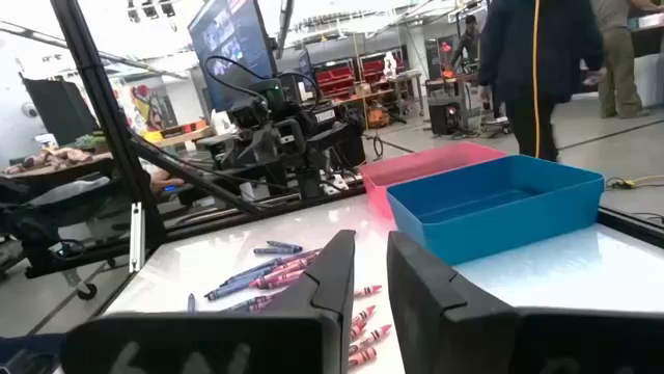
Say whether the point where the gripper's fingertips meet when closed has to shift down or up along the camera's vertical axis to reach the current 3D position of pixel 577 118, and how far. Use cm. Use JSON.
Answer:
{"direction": "up", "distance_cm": 76.1}

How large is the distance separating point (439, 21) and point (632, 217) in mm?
4770

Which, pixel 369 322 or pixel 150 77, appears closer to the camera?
pixel 369 322

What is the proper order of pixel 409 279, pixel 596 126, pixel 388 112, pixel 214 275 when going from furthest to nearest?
pixel 388 112
pixel 596 126
pixel 214 275
pixel 409 279

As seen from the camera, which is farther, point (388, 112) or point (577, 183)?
point (388, 112)

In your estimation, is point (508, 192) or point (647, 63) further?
point (647, 63)

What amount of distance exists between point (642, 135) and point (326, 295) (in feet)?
12.210

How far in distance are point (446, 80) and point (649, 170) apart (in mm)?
2588

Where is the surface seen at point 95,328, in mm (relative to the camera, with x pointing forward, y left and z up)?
(35, 25, -15)

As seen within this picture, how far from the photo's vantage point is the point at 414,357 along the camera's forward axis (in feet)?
0.249

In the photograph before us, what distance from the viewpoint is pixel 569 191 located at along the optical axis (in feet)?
1.403

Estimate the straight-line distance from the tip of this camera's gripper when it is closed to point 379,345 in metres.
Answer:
0.261

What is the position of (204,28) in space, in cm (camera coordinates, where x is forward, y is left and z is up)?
(130.1, 51.0, 62.3)

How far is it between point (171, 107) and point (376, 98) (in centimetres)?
265.0

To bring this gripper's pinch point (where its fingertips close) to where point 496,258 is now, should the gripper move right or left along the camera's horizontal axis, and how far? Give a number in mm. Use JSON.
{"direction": "right", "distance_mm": 196}

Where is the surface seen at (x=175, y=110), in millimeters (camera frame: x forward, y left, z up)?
(4069, 1945, 949)

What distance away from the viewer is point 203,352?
0.118ft

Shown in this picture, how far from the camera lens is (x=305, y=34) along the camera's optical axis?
4336 mm

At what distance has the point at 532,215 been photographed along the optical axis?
17.01 inches

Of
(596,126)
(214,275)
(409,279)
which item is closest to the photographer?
(409,279)

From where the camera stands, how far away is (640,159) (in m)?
2.344

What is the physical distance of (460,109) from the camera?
157.67 inches

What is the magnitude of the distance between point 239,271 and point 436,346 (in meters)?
0.529

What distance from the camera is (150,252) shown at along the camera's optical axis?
72.3cm

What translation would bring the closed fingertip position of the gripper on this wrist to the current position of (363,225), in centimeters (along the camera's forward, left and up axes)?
(50.3, -4.0, -4.9)

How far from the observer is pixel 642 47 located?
127.41 inches

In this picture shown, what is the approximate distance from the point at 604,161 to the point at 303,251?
2.762 metres
